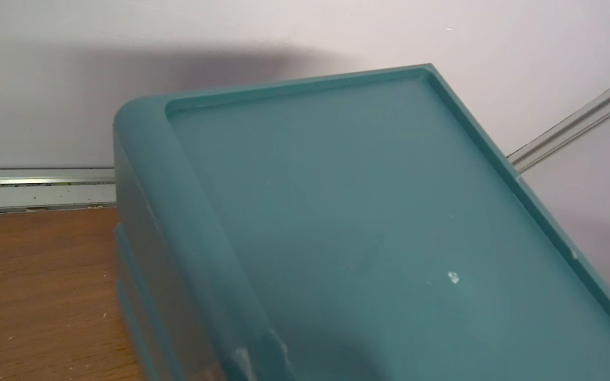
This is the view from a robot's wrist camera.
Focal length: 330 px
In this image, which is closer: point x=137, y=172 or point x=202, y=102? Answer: Pretty sure it's point x=137, y=172.
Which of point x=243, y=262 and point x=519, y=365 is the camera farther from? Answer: That's point x=519, y=365.
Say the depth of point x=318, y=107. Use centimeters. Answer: Its depth is about 15.3 centimeters.
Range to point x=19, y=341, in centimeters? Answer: That's 22.7 centimeters.
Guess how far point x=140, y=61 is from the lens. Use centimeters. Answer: It's 23.6 centimeters away.
